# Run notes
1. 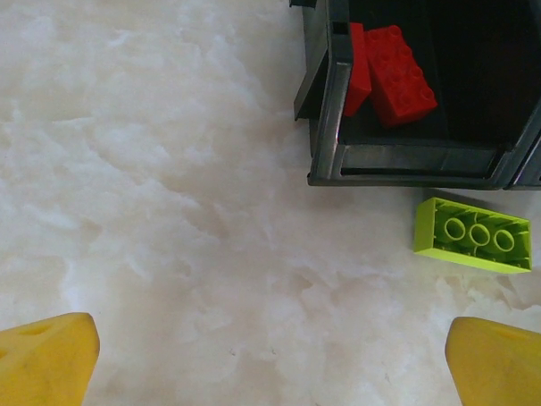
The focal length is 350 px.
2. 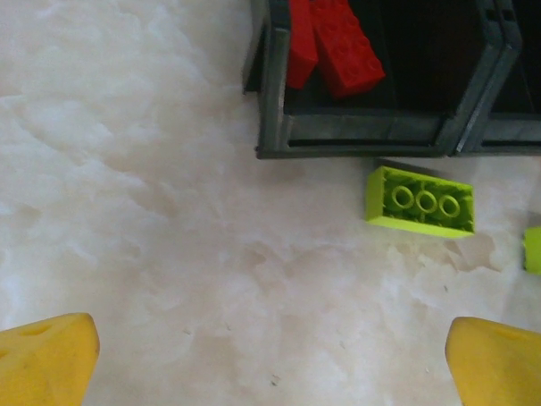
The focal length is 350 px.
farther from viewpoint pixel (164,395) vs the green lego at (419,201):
the green lego at (419,201)
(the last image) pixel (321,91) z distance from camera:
235 mm
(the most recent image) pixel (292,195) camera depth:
215 mm
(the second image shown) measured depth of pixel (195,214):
199 mm
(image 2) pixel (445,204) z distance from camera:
219 mm
